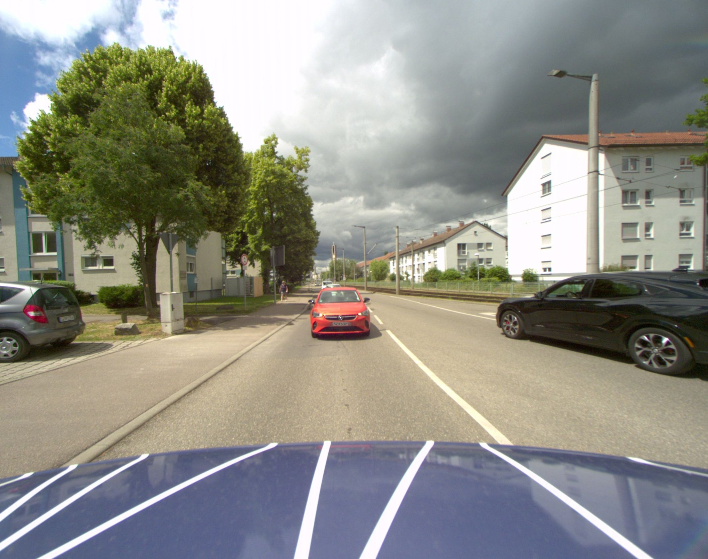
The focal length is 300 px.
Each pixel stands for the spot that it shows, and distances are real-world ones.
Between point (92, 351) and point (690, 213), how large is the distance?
133ft

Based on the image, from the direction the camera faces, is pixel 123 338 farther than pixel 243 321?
No

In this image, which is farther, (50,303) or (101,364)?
(50,303)

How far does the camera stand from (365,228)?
1795 inches

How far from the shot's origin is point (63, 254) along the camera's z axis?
18762mm

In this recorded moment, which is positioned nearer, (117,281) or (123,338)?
(123,338)

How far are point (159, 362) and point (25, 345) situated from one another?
2.41 m

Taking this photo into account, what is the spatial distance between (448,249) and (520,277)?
62.5ft

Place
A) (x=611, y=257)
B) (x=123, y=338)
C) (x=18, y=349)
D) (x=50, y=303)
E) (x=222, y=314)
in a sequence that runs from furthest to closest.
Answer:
1. (x=611, y=257)
2. (x=222, y=314)
3. (x=123, y=338)
4. (x=50, y=303)
5. (x=18, y=349)

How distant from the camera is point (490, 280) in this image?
33613 mm

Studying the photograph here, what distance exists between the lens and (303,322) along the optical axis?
1343 cm

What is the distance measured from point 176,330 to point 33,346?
11.1 ft

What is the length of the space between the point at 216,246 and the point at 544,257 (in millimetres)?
33345

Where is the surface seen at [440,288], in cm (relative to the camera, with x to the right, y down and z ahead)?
(1045, 121, 3869)

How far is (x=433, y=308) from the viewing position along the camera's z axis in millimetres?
16875

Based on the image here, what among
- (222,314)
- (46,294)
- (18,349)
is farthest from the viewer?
(222,314)

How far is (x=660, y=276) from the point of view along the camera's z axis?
27676 millimetres

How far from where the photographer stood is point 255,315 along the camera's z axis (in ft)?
49.5

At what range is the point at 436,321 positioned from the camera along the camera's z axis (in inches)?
483

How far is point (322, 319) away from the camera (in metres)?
8.63

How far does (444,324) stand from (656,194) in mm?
28266

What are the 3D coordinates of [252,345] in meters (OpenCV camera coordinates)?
(-2.85, 1.83, 8.19)

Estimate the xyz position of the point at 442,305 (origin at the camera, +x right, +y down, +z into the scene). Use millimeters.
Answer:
(5123, 1575, 18459)
